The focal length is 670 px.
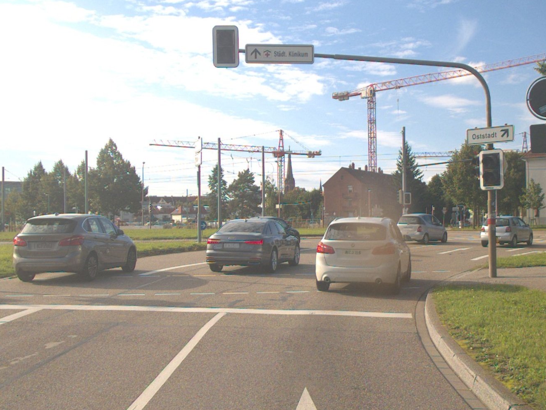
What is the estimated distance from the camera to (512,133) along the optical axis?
1676cm

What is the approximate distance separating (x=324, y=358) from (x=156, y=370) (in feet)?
6.06

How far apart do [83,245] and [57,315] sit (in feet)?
16.0

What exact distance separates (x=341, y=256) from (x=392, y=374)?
22.2 feet

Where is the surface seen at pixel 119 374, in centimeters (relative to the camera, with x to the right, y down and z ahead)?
(-153, 161, 671)

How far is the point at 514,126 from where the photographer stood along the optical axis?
1674 centimetres

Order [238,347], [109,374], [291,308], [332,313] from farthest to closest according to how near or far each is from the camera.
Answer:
1. [291,308]
2. [332,313]
3. [238,347]
4. [109,374]

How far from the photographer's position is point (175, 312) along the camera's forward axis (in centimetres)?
1095

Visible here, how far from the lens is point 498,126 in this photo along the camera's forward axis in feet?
55.7

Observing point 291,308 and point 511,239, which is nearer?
point 291,308

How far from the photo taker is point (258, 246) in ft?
58.3

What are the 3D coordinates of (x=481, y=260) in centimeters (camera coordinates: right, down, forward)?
(732, 187, 2314)

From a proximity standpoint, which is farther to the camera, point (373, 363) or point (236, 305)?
point (236, 305)

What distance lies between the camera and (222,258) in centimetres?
1782

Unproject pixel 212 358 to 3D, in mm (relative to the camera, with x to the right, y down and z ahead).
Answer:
(-671, 1619, 7412)

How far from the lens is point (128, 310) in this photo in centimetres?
1103

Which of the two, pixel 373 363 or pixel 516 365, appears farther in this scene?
pixel 373 363

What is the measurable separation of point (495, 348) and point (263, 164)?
65711 millimetres

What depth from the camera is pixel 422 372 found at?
266 inches

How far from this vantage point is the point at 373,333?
8998 mm

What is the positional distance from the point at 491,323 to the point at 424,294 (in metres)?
5.10

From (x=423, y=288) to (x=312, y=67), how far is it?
6.15 meters

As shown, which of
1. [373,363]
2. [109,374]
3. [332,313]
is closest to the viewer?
[109,374]
